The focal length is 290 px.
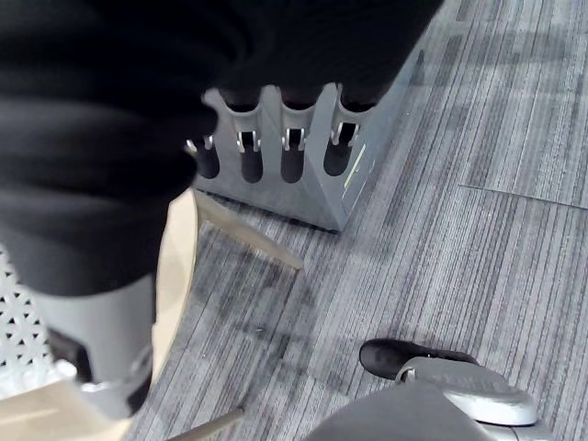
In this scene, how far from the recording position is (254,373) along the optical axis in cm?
63.6

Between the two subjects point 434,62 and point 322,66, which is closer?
point 322,66

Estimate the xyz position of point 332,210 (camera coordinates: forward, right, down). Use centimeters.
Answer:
(57.2, 8.9, -5.2)

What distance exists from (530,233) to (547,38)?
0.489 m

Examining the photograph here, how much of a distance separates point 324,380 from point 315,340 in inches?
3.11

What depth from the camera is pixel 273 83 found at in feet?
0.251

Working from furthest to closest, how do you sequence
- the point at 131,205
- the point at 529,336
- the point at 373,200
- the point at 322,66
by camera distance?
1. the point at 373,200
2. the point at 529,336
3. the point at 322,66
4. the point at 131,205

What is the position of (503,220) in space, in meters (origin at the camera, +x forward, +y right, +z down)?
(0.576, 0.432, -0.032)

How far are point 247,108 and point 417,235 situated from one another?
0.556 m

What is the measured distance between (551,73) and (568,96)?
0.225ft

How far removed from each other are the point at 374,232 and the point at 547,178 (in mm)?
350

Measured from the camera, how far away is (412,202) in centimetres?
63.4

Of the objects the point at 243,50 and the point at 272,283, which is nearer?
the point at 243,50

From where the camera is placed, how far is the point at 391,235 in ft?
2.056

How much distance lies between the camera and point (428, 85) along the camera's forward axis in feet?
2.322

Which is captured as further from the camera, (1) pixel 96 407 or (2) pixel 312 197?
(2) pixel 312 197

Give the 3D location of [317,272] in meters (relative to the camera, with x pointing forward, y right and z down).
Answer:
(0.653, 0.068, 0.081)

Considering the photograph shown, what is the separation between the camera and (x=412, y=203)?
2.079 feet

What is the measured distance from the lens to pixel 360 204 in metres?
0.667

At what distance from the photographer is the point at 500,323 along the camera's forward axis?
53.0cm

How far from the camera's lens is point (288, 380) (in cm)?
61.1

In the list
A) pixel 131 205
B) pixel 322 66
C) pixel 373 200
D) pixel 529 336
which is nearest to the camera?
pixel 131 205
